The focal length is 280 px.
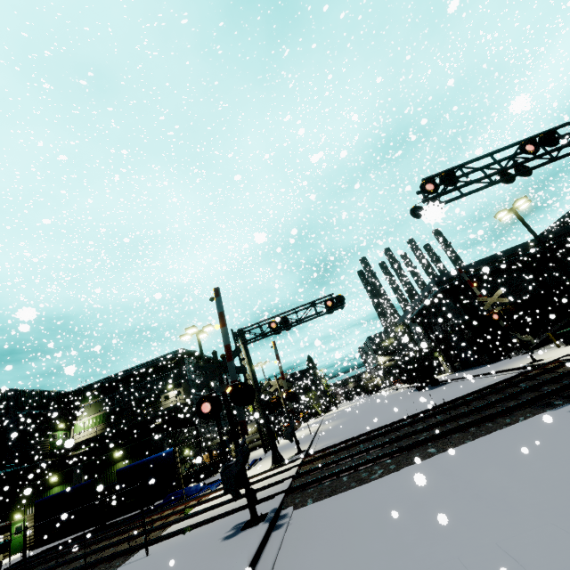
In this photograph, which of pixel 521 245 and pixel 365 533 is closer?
pixel 365 533

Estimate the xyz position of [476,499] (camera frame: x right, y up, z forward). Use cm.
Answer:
(365, -407, 542)

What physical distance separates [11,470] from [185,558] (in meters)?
32.7

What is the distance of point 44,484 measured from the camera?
27.0 metres

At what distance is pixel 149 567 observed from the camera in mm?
7793

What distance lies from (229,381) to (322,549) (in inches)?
1933

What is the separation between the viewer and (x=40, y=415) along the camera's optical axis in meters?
33.5

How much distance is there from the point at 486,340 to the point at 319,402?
4820 centimetres

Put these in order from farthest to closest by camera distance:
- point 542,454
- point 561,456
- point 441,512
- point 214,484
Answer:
1. point 214,484
2. point 542,454
3. point 561,456
4. point 441,512

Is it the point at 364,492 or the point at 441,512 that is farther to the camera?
the point at 364,492

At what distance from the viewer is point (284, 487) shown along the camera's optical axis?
10.8 m

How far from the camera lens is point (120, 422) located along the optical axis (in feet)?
107

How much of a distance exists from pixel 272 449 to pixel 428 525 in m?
13.8

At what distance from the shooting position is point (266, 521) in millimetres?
7754

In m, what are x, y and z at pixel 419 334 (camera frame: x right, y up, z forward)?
(22.41, -8.27, 47.66)

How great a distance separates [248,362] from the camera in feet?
64.1

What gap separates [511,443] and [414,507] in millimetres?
3554

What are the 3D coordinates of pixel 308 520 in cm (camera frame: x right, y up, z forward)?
(63, -626, 757)

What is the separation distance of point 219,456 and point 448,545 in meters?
34.9

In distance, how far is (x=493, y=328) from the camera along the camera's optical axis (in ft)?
103

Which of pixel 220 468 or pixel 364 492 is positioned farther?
pixel 220 468

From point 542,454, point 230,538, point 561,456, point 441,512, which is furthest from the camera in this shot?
point 230,538

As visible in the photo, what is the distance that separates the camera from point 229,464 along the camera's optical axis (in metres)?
8.54
